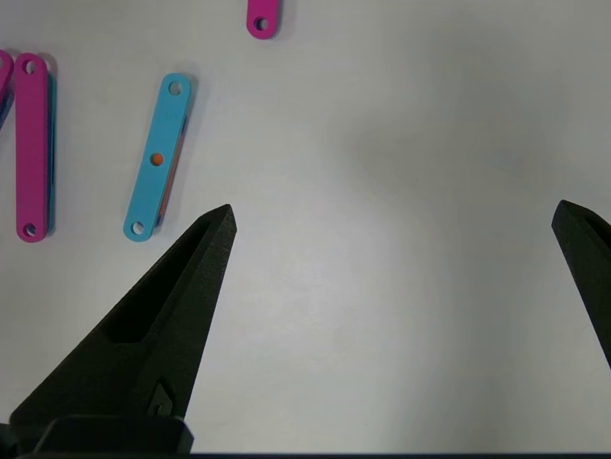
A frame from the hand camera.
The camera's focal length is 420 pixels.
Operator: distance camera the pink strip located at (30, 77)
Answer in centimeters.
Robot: 28.0 centimeters
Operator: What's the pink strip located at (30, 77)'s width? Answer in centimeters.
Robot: 2.2 centimeters
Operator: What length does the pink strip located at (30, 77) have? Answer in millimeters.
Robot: 129 millimeters
